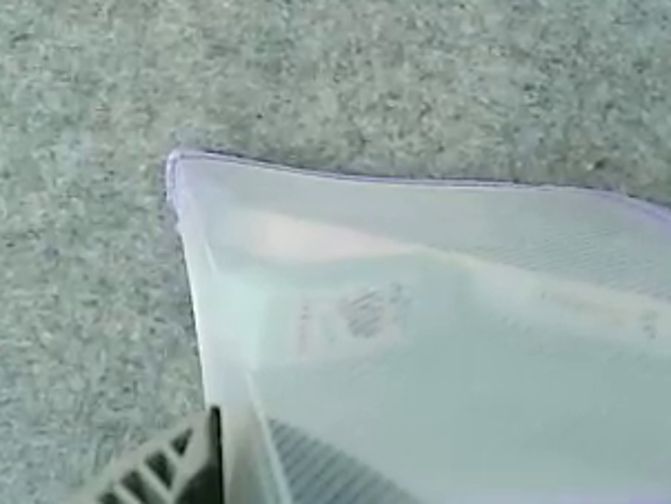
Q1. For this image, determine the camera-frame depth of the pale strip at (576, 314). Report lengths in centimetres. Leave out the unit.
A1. 26.2

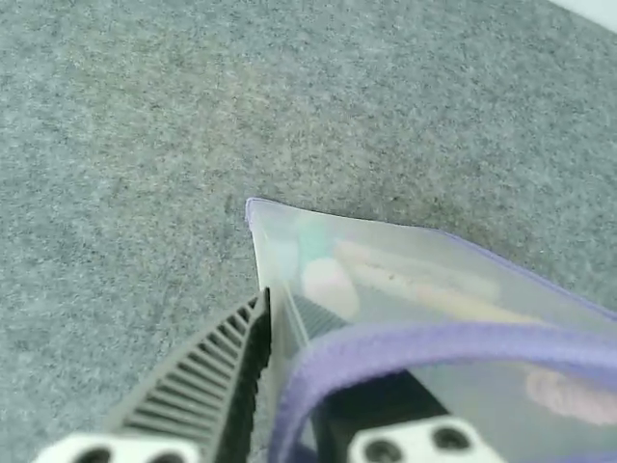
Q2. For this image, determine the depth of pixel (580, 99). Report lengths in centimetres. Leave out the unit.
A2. 35.0

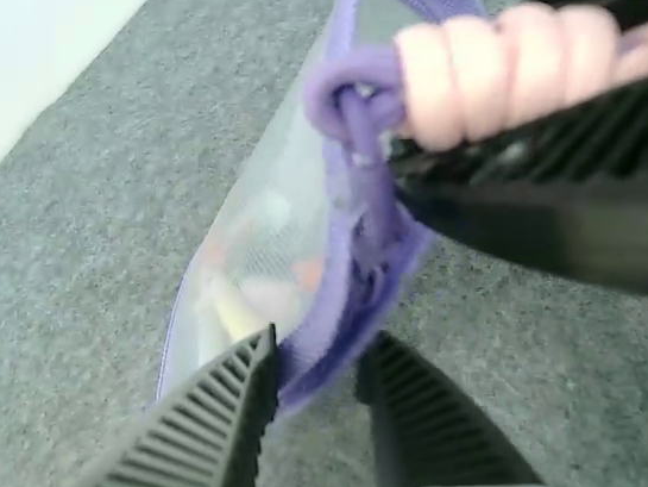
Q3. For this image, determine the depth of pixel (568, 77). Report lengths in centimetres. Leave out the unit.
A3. 6.5

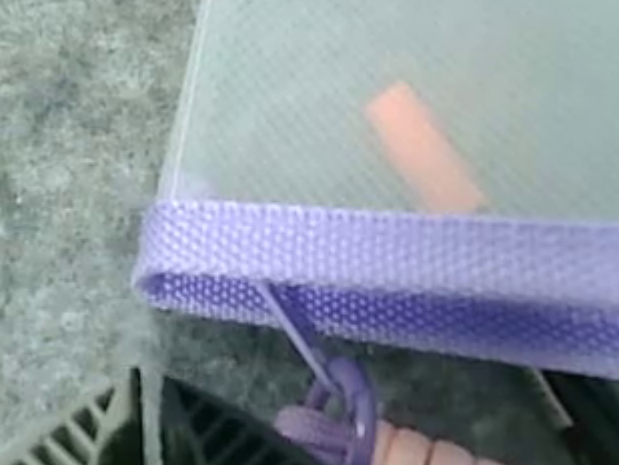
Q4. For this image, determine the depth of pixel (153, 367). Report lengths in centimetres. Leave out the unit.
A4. 14.6

